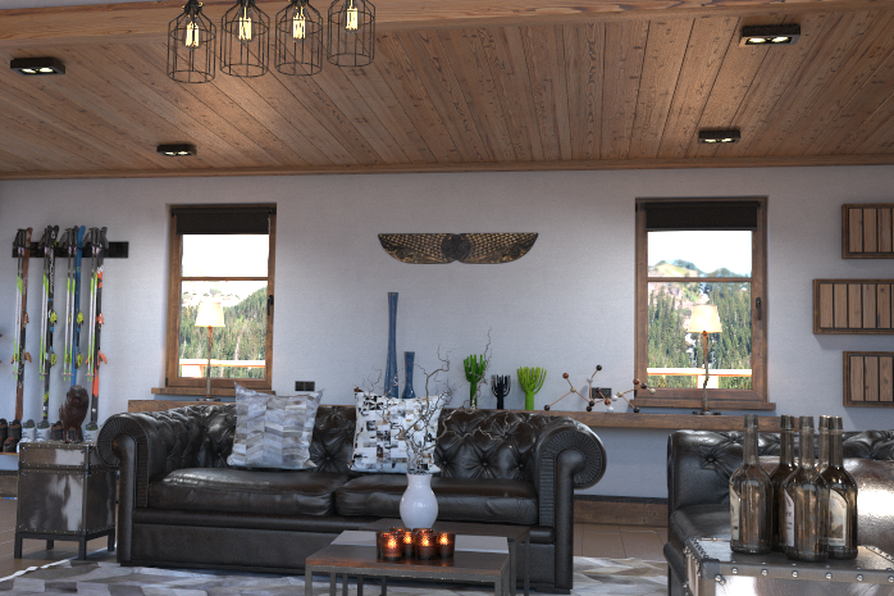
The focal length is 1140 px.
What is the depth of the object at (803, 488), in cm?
228.6
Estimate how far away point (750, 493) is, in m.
2.327
